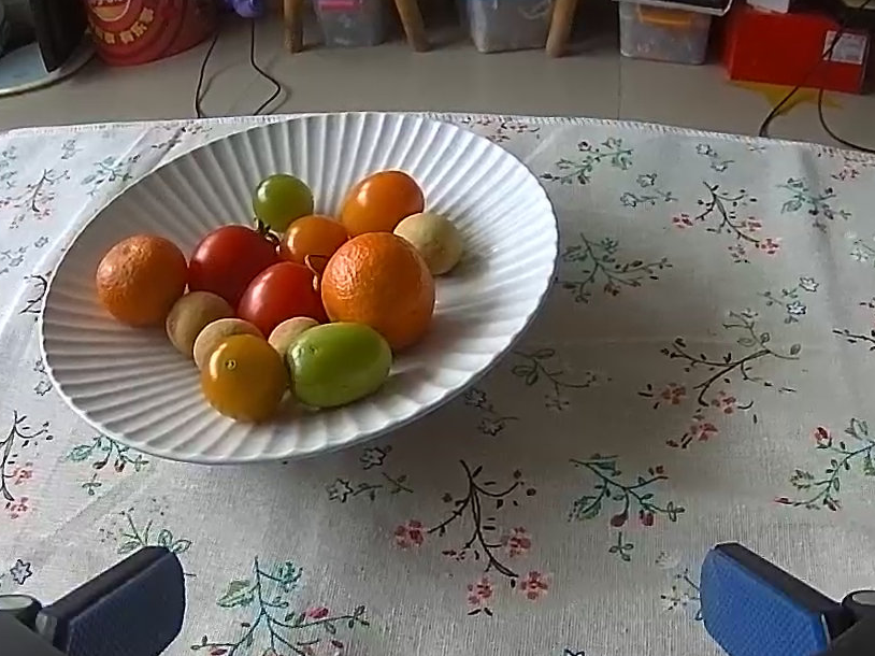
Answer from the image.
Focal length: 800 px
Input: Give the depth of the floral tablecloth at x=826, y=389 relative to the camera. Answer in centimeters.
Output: Estimated at 29.3 cm.
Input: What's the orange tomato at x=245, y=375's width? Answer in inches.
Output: Something like 1.1 in.
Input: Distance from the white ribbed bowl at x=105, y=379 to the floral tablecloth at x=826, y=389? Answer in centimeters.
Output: ~27.6 cm
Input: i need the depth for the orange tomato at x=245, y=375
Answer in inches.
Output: Its depth is about 9.8 in.
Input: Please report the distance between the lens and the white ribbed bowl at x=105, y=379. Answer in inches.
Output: Maybe 10.9 in.
